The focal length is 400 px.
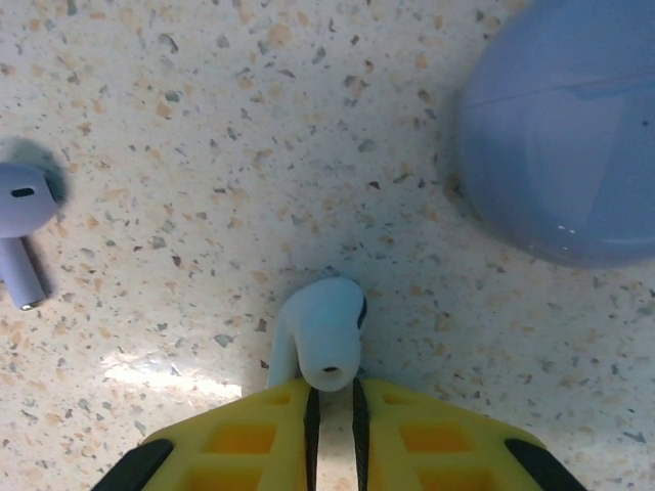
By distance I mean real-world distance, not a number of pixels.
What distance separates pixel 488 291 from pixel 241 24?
7.6 cm

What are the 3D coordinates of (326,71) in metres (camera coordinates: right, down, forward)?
(0.000, -0.036, 0.081)

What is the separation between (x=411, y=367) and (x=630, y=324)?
4.8 cm

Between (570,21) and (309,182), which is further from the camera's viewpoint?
(309,182)

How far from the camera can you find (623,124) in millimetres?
61

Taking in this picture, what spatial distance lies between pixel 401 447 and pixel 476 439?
1.2cm

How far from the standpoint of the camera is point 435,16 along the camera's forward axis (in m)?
0.078

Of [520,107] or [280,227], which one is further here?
[280,227]

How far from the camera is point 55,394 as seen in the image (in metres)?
0.098

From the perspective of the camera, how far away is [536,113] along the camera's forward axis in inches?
2.47

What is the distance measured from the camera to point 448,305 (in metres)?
0.088

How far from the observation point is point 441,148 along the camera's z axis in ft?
0.271

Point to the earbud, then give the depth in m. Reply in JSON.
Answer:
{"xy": [322, 327], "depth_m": 0.077}

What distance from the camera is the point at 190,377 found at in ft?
0.312

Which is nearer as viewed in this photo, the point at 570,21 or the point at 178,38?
the point at 570,21

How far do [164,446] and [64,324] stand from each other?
53 mm

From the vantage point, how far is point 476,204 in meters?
0.076

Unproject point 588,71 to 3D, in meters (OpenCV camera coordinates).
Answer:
(0.040, -0.027, 0.061)
